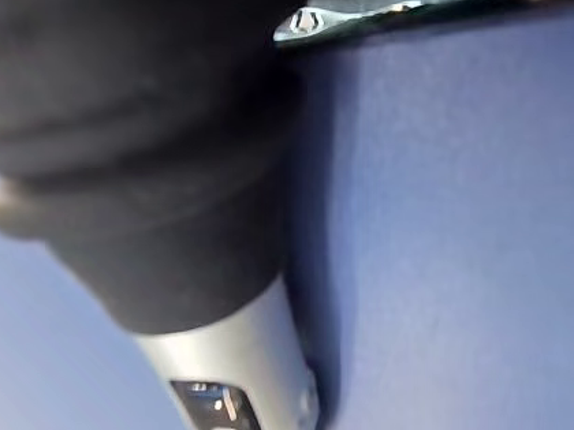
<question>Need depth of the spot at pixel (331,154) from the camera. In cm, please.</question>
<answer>6.8</answer>
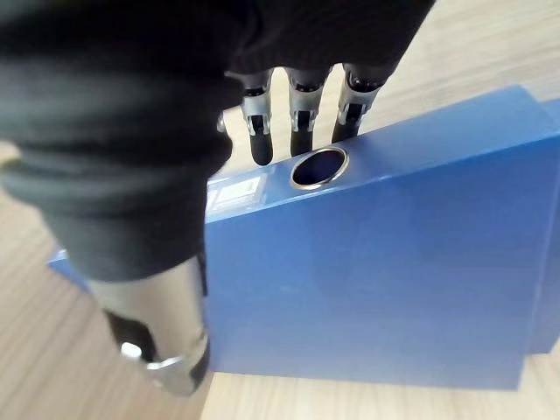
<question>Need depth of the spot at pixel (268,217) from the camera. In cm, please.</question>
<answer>12.6</answer>
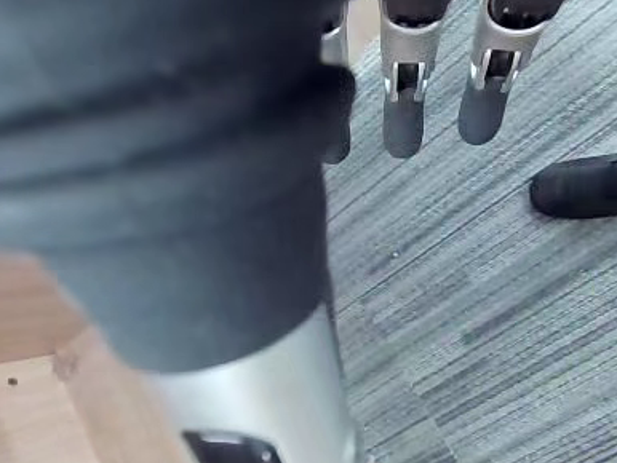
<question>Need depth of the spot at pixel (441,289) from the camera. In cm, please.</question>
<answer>60.0</answer>
